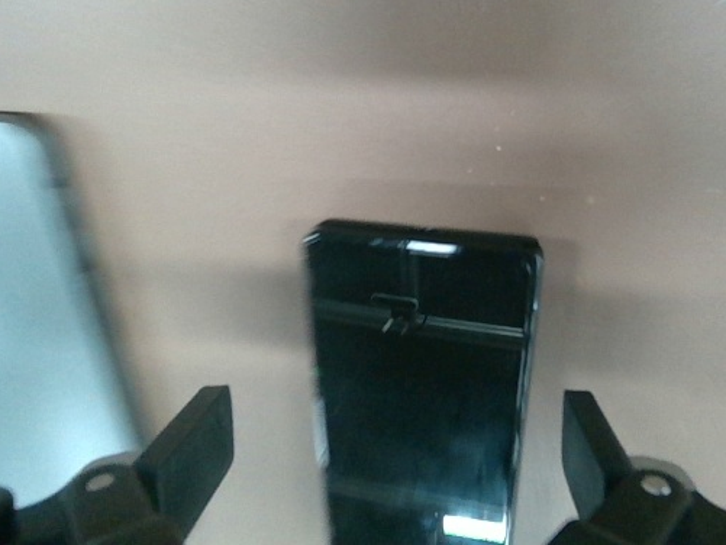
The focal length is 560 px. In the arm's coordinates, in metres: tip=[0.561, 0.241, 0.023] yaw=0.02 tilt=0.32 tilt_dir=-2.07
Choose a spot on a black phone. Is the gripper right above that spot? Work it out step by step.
Black phone: pixel (422, 387)
Where the gripper would land: (412, 370)
Offset right in the image ≈ 0.003 m
Offset up in the image ≈ -0.007 m
Image right, in the arm's axes = (cos(yaw), sin(yaw)) = (cos(0.02), sin(0.02)) = (1.000, 0.020)
Image up, in the arm's axes = (-sin(yaw), cos(yaw)) = (-0.020, 1.000)
Move = offset right × image right + offset up × image up = 0.003 × (1.000, 0.020) + (-0.007) × (-0.020, 1.000) = (0.003, -0.007) m
Goal = tip + move = (0.561, 0.241) + (0.003, -0.007) = (0.564, 0.234) m
Distance to move = √(0.003² + (-0.007)²) = 0.008 m
Lined up (within 0.02 m)? 0.008 < 0.02, so yes
